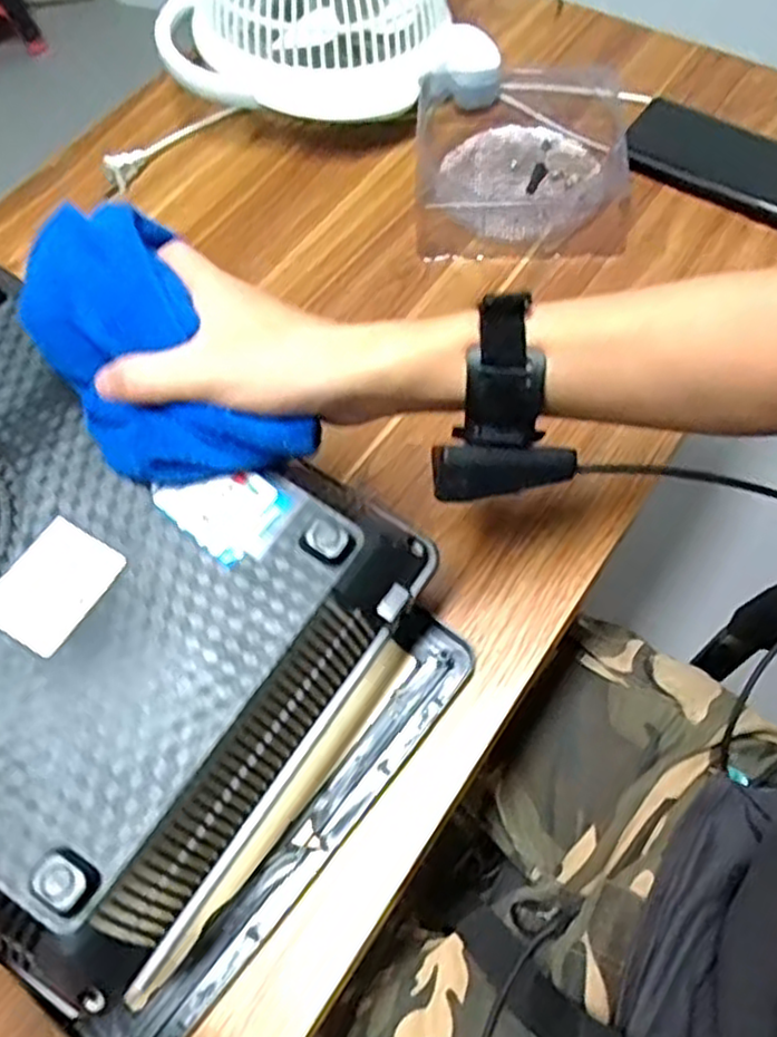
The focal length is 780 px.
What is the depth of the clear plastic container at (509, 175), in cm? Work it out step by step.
Edge pixels: (415, 171), (629, 171)
Actual span ~ 18.2 cm
Apparent span = 629 - 415 = 214 px
Distance = focal length * actual span / apparent span = 780 * 18.2 / 214 = 66.3 cm
